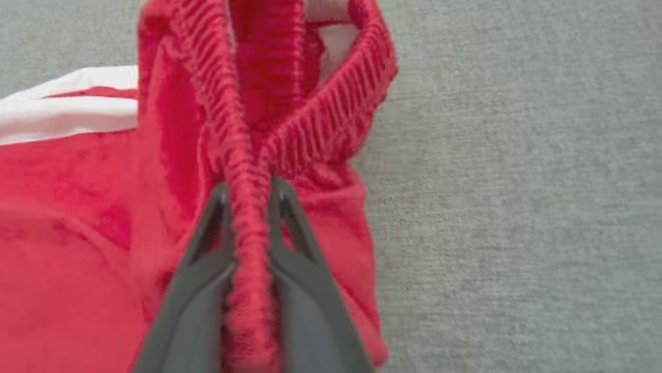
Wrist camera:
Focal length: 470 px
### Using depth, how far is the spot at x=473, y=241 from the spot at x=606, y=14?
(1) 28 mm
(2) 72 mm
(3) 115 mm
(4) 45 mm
3

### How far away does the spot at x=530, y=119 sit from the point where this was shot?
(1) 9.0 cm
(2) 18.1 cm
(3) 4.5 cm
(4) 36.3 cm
2

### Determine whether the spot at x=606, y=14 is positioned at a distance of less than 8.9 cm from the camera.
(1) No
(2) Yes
1

